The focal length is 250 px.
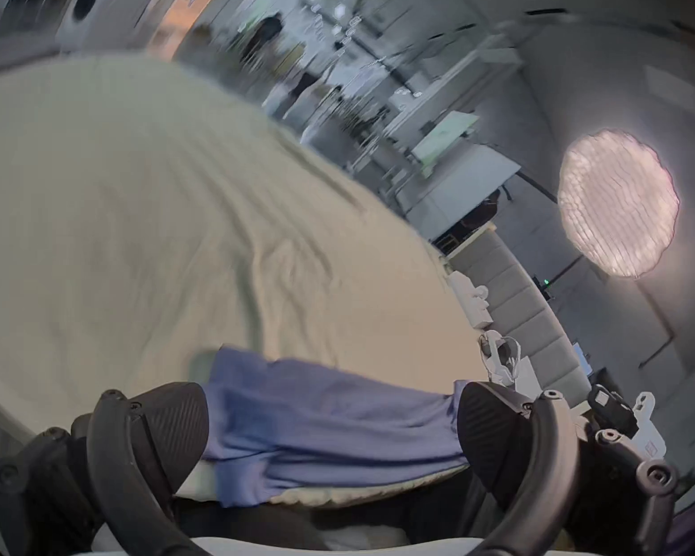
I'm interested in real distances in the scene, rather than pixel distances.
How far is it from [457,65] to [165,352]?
289.21 inches

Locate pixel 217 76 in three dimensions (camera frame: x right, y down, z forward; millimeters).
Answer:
(-1755, -2728, 2389)

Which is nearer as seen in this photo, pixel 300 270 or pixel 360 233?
pixel 300 270

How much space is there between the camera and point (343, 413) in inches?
10.57

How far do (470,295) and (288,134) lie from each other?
1.048 metres

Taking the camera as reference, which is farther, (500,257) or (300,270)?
(500,257)

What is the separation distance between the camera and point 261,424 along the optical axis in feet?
0.637

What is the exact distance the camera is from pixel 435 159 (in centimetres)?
371.3

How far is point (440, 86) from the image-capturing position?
15.207 ft

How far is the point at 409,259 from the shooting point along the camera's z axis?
90.9cm

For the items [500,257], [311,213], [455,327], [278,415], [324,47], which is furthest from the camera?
[324,47]

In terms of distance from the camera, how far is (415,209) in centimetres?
384.1

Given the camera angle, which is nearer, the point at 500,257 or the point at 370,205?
the point at 370,205

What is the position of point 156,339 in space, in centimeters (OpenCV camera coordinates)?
(-17.0, 5.8, 18.0)

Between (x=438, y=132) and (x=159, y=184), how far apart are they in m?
4.910

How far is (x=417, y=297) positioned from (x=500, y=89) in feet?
25.012

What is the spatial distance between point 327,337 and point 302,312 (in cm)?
5.1

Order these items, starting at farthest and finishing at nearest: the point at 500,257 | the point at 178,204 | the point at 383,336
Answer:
1. the point at 500,257
2. the point at 383,336
3. the point at 178,204

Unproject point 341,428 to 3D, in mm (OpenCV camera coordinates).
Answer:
(-5, 165, 246)

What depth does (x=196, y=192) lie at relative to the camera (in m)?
0.325

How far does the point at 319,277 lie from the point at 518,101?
832.4 centimetres

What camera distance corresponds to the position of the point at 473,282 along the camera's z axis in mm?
1347

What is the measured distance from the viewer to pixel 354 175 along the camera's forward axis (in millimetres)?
3544
